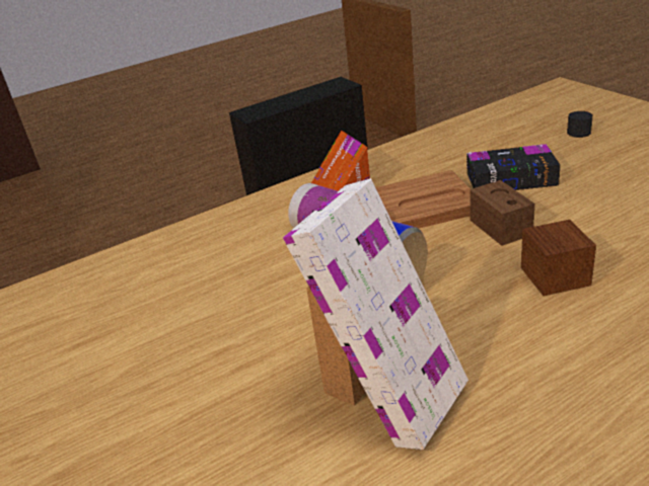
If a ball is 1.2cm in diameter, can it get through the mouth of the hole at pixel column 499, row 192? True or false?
True
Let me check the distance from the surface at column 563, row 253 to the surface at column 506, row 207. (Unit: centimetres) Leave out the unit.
11.6
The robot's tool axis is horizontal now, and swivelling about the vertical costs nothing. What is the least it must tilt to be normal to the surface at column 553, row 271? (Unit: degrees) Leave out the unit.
0
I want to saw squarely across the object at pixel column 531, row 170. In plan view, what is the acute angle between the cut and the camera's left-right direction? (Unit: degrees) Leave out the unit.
86
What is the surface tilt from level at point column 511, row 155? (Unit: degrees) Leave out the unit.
0
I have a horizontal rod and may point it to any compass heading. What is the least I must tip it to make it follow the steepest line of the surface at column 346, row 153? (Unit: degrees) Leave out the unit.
48
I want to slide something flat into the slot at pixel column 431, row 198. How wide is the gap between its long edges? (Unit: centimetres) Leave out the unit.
2.6
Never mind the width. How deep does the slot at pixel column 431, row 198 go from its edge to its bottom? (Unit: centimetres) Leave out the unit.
0.5
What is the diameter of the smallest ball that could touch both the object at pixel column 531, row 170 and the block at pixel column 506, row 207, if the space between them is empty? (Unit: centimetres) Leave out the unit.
4.6
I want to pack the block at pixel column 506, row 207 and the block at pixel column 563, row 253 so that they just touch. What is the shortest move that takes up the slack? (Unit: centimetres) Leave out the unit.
4.9
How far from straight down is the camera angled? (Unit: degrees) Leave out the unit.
58
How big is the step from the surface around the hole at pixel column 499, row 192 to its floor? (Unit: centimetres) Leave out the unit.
0.4
